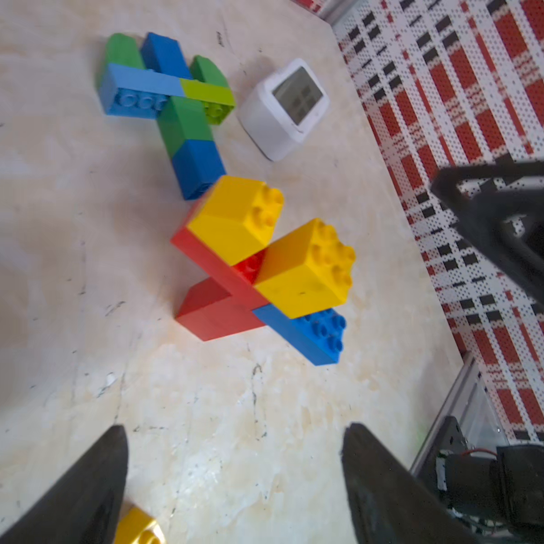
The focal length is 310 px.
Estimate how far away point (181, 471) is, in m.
0.21
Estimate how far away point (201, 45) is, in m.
0.36
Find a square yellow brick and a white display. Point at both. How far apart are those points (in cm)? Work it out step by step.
Square yellow brick: pixel (304, 278), depth ≈ 15.0 cm
White display: pixel (286, 104), depth ≈ 34.5 cm
Offset in the image plane ≈ 17.9 cm
Depth offset = 34.5 - 15.0 = 19.5 cm
Straight-line distance = √(offset in the image plane² + depth offset²) = √(17.9² + 19.5²) = 26.5 cm
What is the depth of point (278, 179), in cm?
37.8
